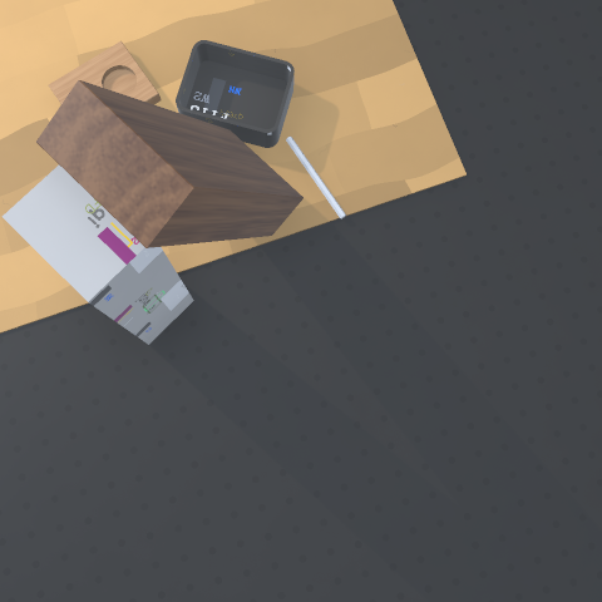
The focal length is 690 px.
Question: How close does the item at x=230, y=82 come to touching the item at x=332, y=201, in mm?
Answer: 5

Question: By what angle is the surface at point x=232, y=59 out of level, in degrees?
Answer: 89

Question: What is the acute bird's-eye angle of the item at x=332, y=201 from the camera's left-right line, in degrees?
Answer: 57

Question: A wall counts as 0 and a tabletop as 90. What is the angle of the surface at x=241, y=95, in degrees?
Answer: 90

